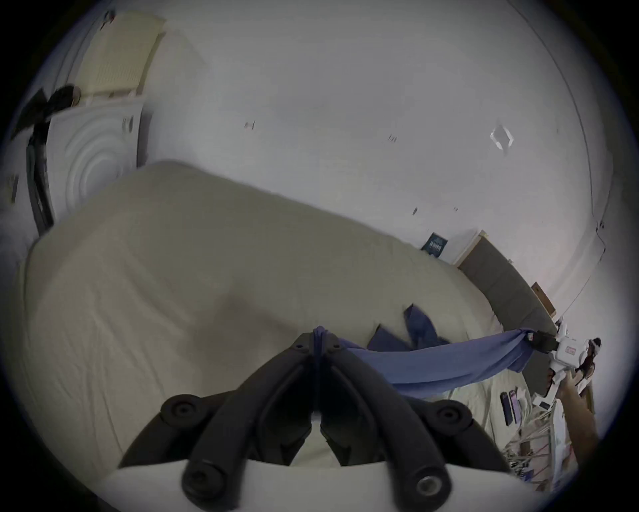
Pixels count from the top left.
(1) What's the z-distance of the surface at [464, 219] from the camera in centimeters? Reply in plain English.
Solution: Looks like 101.4cm.
(2) What's the z-distance of the surface at [395, 307] from the camera in centimeters? Reply in plain English.
Solution: Looks like 51.4cm.
(3) What's the z-distance of the surface at [447, 306] from the camera in centimeters? Reply in plain English.
Solution: Looks like 65.0cm.
(4) What's the z-distance of the surface at [435, 208] from the camera in centimeters? Reply in plain English.
Solution: Looks like 97.3cm.
(5) What's the z-distance of the surface at [359, 290] from the camera in centimeters? Reply in plain English.
Solution: Looks like 51.3cm.
(6) What's the z-distance of the surface at [374, 116] from the camera in centimeters? Reply in plain English.
Solution: Looks like 68.8cm.
